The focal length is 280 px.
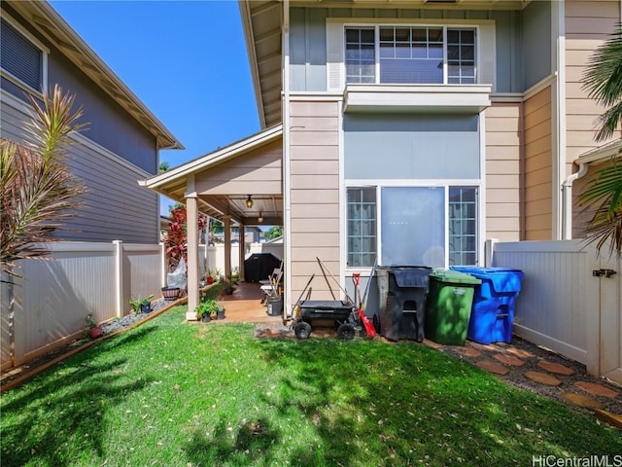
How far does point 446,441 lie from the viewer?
228 cm

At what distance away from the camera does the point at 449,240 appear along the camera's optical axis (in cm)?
527

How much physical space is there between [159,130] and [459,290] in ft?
36.2

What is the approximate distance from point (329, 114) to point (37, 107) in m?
4.11

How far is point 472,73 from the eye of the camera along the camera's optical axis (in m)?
5.40

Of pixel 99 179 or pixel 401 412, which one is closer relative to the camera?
pixel 401 412

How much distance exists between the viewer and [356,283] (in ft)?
16.9

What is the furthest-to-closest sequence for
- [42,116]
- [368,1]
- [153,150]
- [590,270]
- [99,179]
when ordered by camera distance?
[153,150] → [99,179] → [368,1] → [590,270] → [42,116]

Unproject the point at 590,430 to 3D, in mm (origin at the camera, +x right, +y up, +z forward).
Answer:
(2409, -1697, 2398)

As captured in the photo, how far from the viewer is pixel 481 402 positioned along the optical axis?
9.15 feet

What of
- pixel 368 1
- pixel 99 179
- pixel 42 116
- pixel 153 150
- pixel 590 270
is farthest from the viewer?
pixel 153 150

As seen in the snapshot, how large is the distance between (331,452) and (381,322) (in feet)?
8.79

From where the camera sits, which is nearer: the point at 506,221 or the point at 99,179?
the point at 506,221

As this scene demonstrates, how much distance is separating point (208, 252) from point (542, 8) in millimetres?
12307

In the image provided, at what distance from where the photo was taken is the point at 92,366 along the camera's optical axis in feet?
11.8

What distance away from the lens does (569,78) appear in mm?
4750

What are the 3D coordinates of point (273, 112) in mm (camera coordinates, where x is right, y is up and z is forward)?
(-1290, 4173, 9594)

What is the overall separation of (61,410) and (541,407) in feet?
15.3

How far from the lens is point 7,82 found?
16.3ft

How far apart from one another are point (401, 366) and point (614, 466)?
1835 mm

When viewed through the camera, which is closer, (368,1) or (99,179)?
(368,1)

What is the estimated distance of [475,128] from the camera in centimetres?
530

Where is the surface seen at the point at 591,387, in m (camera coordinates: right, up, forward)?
(3.12, -1.72, 3.10)
